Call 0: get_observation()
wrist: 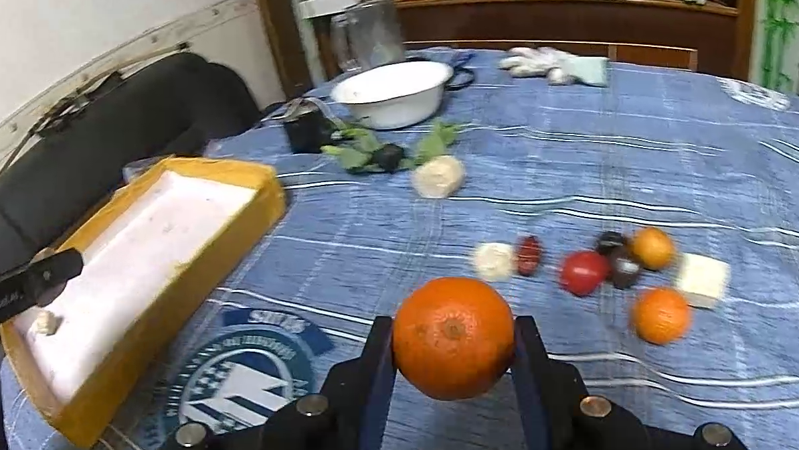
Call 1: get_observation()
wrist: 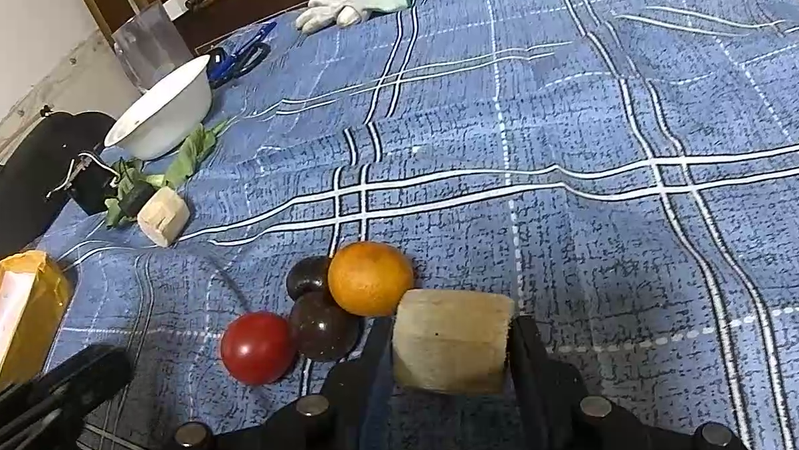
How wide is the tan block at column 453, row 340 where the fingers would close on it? 3.0 centimetres
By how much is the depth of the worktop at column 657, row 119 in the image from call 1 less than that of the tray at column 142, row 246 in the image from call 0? 17.7 centimetres
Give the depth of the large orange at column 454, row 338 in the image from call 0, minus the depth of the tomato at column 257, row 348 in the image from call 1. -4.0 centimetres
